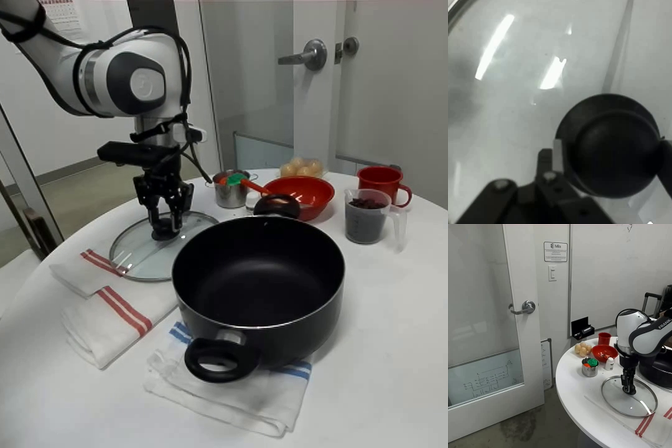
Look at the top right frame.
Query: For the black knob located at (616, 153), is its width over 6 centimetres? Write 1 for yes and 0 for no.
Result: 0
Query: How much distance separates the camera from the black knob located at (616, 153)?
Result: The depth of the black knob located at (616, 153) is 14.8 centimetres.
